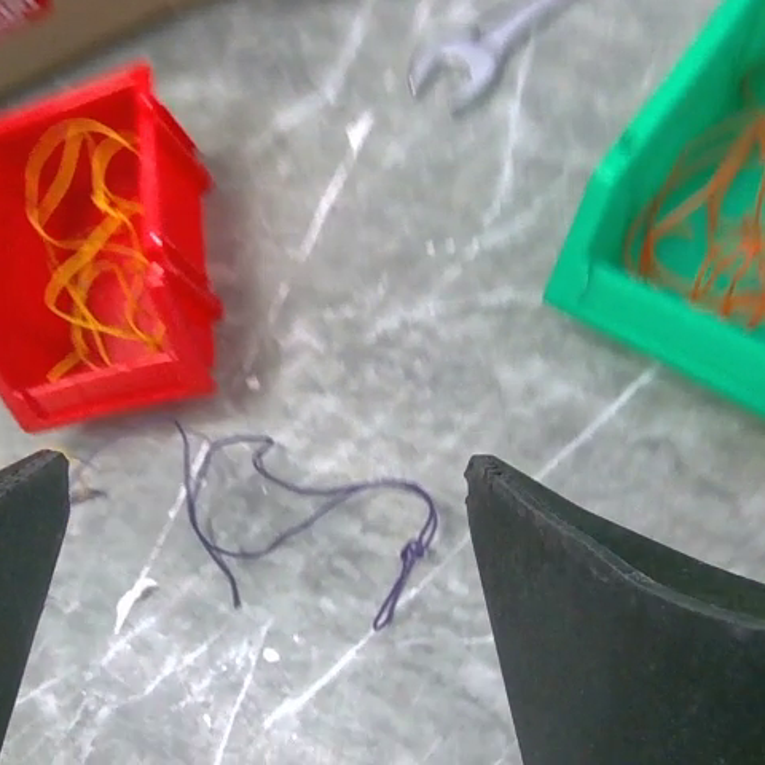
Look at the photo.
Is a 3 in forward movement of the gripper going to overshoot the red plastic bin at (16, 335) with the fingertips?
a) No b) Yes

a) No

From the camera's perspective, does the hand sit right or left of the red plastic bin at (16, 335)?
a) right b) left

a) right

